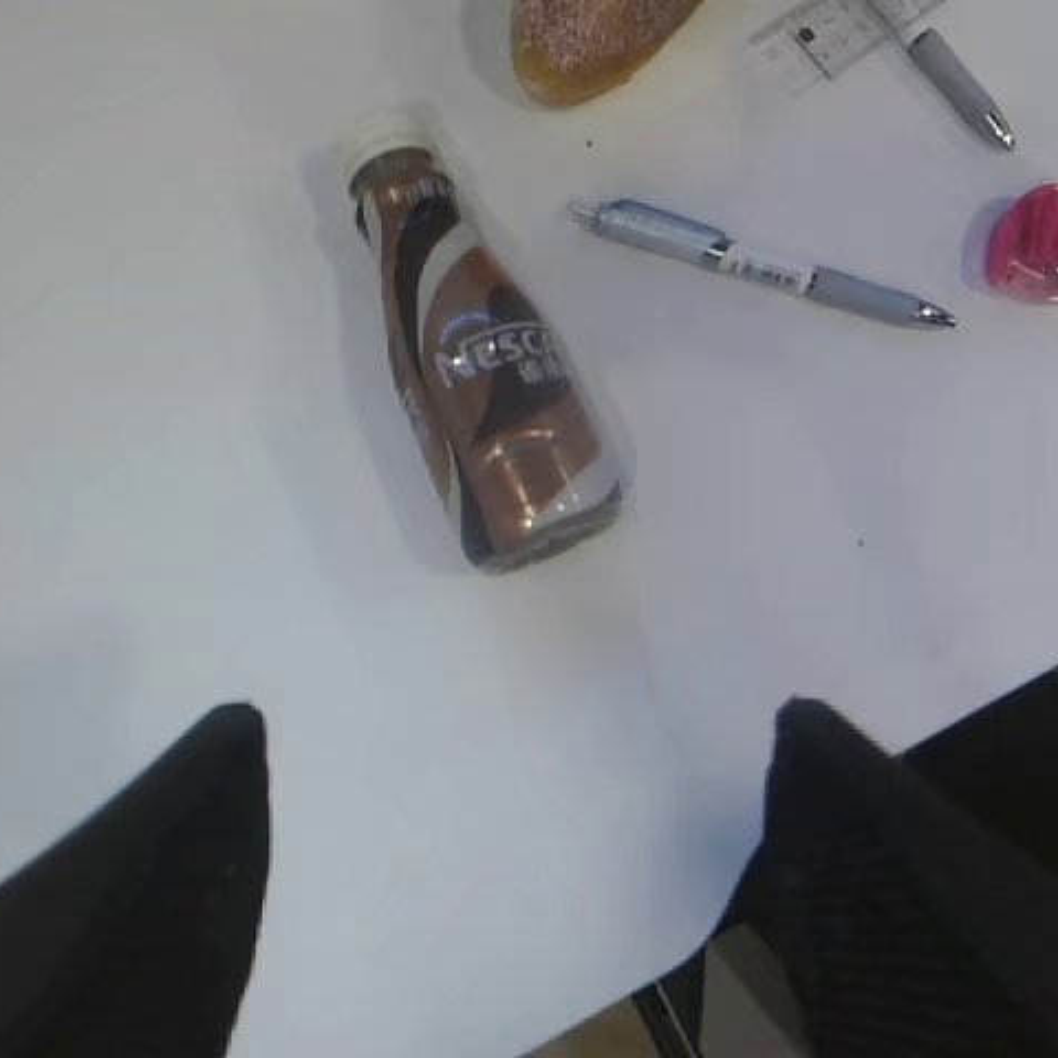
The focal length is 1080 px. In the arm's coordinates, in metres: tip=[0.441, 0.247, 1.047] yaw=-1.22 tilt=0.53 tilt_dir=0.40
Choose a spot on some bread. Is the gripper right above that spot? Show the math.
Bread: pixel (576, 49)
Going straight down, the gripper lands at: (525, 700)
Gap right in the image ~ 0.017 m
Gap up in the image ~ 0.230 m
Image right, in the arm's axes = (cos(yaw), sin(yaw)) = (cos(-1.22), sin(-1.22)) = (0.344, -0.939)
Image up, in the arm's axes = (-sin(yaw), cos(yaw)) = (0.939, 0.344)
Move = gap right * image right + gap up * image up = 0.017 * (0.344, -0.939) + 0.230 * (0.939, 0.344) = (0.222, 0.063) m
Target = tip + move = (0.441, 0.247) + (0.222, 0.063) = (0.663, 0.310) m
Distance to move = sqrt(0.222**2 + 0.063**2) = 0.231 m
Lined up (within 0.02 m)? 0.231 >= 0.02, so no
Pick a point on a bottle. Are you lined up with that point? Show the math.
Bottle: pixel (523, 468)
Going straight down, the gripper lands at: (525, 700)
Gap right in the image ~ 0.000 m
Gap up in the image ~ 0.075 m
Image right, in the arm's axes = (cos(yaw), sin(yaw)) = (cos(-1.22), sin(-1.22)) = (0.344, -0.939)
Image up, in the arm's axes = (-sin(yaw), cos(yaw)) = (0.939, 0.344)
Move = gap right * image right + gap up * image up = 0.000 * (0.344, -0.939) + 0.075 * (0.939, 0.344) = (0.070, 0.026) m
Target = tip + move = (0.441, 0.247) + (0.070, 0.026) = (0.511, 0.273) m
Distance to move = sqrt(0.070**2 + 0.026**2) = 0.075 m
Lined up (within 0.02 m)? 0.075 >= 0.02, so no
